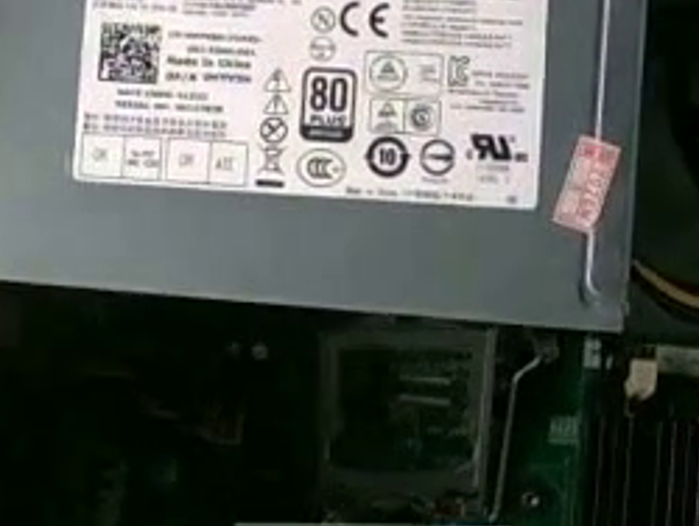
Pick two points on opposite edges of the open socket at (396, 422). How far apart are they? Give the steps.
Physical span ≈ 4.8 cm
Edges: (320, 422), (487, 422)
Apparent span = 487 - 320 = 167 px
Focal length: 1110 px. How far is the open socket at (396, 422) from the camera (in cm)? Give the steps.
Depth = focal length · physical span / apparent span = 1110 · 4.8 / 167 = 31.9 cm
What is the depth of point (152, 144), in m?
0.186
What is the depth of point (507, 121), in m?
0.183
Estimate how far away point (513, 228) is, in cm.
18.2
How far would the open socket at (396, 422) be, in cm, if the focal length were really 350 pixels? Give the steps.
Depth = focal length · physical span / apparent span = 350 · 4.8 / 167 = 10.1 cm
